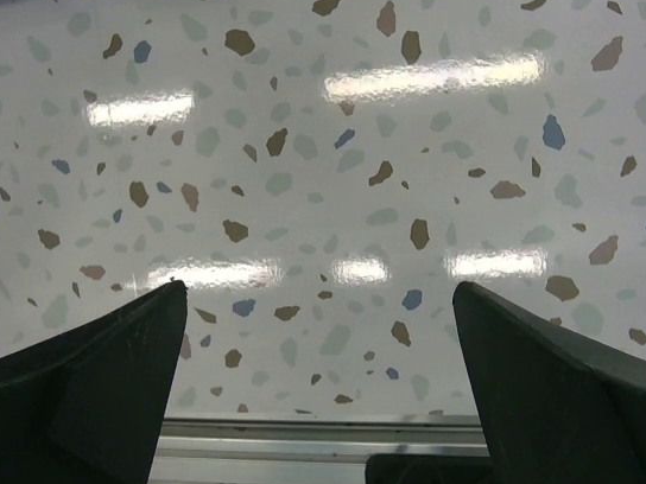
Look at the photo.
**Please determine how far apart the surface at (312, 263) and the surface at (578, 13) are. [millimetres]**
225 mm

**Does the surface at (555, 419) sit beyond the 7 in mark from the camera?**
no

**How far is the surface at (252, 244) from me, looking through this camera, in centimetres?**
33.1 cm

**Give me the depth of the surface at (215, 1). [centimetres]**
30.4 cm

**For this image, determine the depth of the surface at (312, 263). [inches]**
12.9 in

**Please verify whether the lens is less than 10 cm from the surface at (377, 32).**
no

